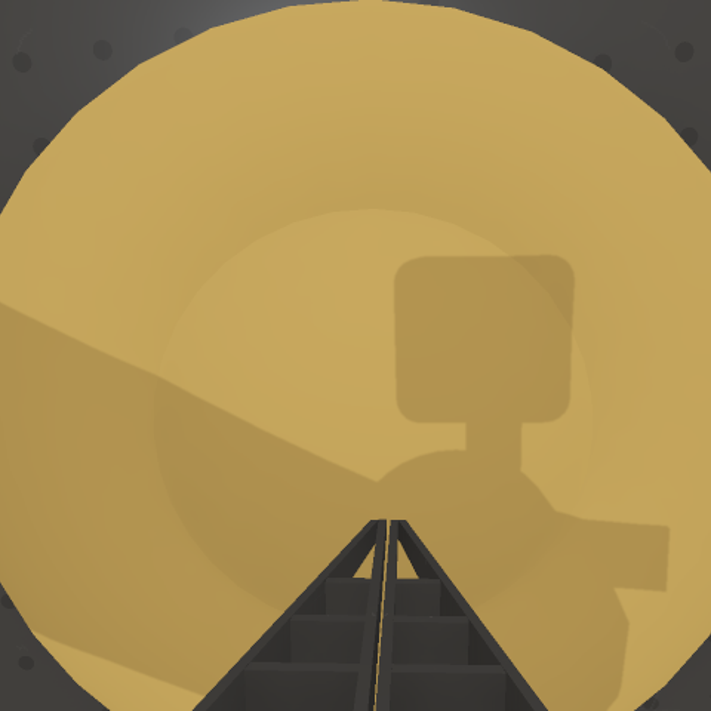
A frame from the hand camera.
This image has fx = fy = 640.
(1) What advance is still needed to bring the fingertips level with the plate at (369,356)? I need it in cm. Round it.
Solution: 4 cm
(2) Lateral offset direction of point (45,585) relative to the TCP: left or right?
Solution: Left
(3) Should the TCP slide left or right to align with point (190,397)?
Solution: Left
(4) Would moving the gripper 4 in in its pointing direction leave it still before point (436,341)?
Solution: No
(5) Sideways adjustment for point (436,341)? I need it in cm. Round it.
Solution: 1 cm right
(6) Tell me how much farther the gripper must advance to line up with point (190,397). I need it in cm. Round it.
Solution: 4 cm
